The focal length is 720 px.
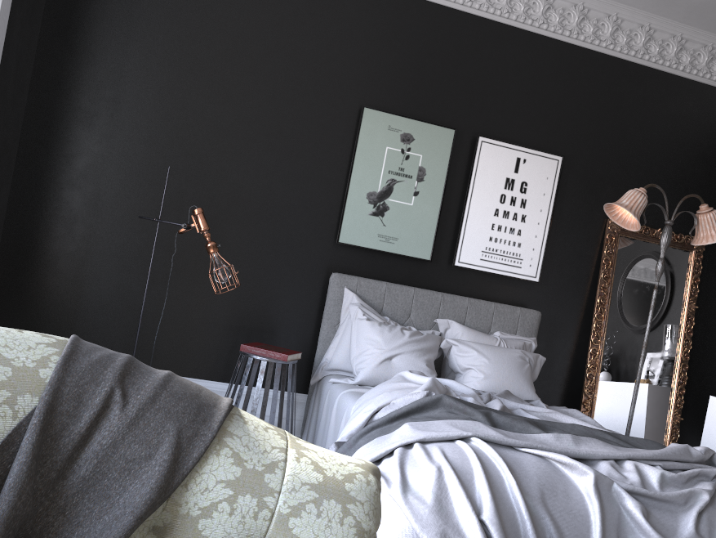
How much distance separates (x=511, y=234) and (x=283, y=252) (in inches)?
73.6

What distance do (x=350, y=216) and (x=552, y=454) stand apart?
9.03 feet

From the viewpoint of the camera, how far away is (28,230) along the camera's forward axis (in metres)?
5.08

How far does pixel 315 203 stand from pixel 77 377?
4.26 meters

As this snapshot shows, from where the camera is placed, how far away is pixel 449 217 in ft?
19.1

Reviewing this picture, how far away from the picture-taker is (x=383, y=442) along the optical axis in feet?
11.2

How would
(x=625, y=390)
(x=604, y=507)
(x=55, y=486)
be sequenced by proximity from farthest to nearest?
(x=625, y=390) > (x=604, y=507) > (x=55, y=486)

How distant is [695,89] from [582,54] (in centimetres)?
113

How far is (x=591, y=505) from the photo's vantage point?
3169mm

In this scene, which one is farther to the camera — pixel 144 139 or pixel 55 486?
pixel 144 139

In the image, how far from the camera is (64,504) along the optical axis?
1.28 metres

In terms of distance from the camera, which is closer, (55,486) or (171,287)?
(55,486)

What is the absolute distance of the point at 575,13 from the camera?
5.91 metres

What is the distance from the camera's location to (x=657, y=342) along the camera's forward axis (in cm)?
623

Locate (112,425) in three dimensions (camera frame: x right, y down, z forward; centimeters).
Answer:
(-46, 29, 135)

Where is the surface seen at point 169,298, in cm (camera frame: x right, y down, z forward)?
(-138, 21, 533)

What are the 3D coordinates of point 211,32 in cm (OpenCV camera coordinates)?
(-107, -172, 530)

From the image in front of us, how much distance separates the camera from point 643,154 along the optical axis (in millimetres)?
6224

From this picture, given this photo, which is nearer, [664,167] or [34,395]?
[34,395]

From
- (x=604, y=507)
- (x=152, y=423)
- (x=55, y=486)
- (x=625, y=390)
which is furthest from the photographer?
(x=625, y=390)

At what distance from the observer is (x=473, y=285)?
590 cm

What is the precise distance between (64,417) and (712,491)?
3122 millimetres

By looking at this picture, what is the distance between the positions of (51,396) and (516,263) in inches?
197
